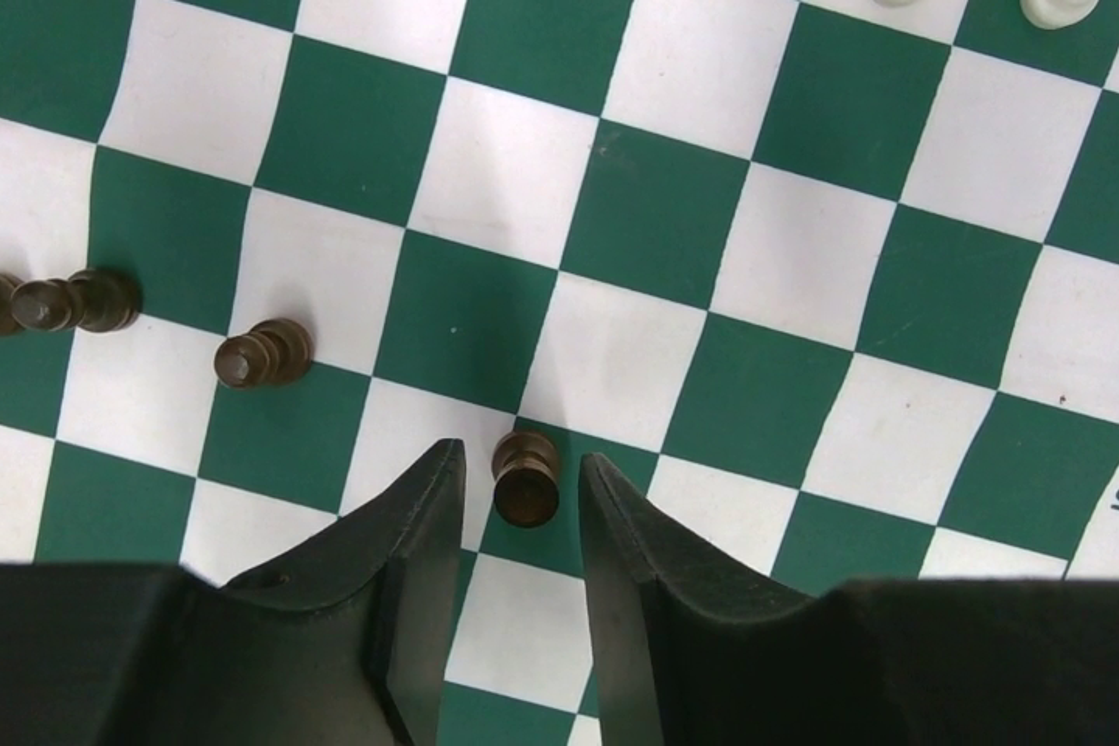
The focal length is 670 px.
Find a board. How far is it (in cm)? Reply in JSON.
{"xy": [731, 240], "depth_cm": 16.0}
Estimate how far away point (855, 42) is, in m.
0.154
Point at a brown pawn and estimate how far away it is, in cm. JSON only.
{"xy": [526, 459], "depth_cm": 14.9}
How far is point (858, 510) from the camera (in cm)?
16.9
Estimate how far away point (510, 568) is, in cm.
17.2
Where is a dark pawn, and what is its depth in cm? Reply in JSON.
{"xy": [260, 358], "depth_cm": 14.1}
